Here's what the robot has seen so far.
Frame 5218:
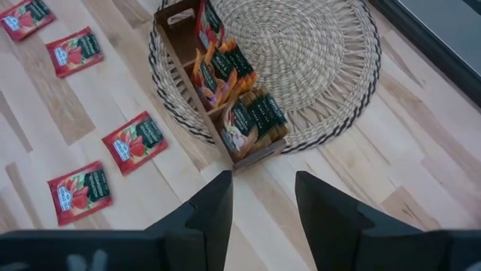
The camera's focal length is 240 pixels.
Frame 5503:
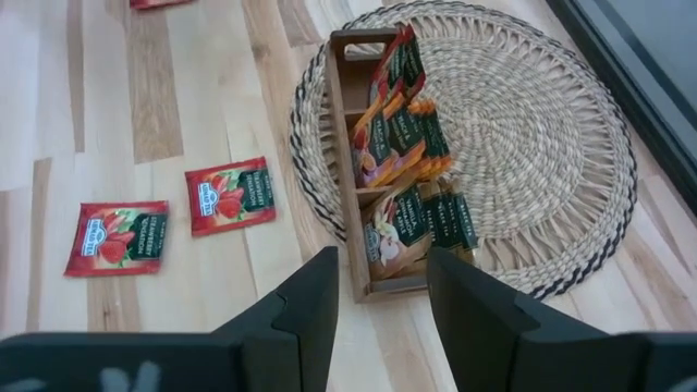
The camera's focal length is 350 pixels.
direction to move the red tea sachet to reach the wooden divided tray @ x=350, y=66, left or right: right
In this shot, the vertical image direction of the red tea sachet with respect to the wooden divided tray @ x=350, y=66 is down.
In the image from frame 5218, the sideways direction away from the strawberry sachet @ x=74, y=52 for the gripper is right.
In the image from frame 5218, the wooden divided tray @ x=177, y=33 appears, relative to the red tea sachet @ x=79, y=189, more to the right.
